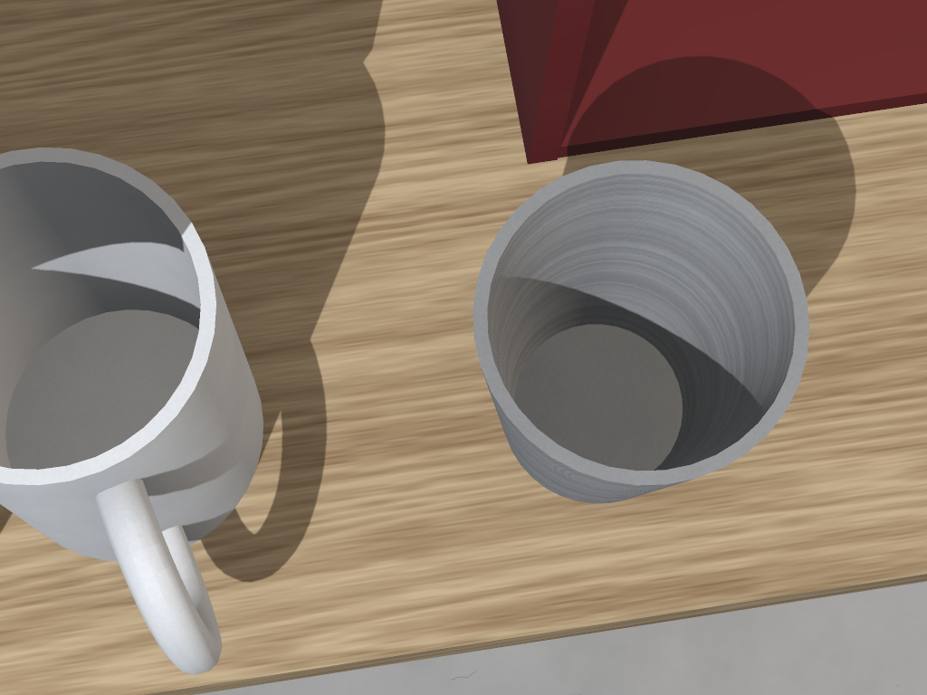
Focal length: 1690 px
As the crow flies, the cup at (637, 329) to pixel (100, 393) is 13.8 centimeters.
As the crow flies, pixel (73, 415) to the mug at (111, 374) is 1.4 centimeters.
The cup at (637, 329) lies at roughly 43.5 centimeters from the camera.
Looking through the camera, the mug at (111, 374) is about 43.0 centimeters away.
